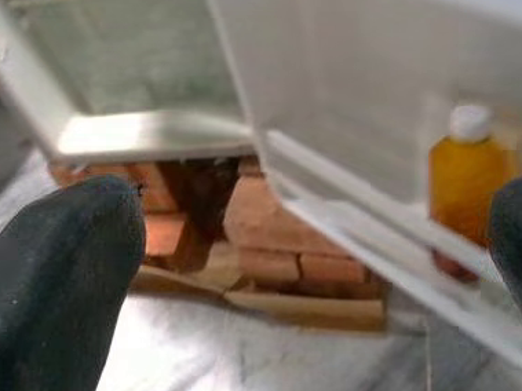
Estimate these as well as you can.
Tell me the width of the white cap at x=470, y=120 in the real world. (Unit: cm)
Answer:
It measures about 3.2 cm.
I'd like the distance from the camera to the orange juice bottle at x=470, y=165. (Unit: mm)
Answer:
451 mm.
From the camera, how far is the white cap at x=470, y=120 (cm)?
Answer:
The depth is 43.2 cm.
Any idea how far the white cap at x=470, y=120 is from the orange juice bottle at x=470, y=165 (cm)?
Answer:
The distance is about 4.0 cm.
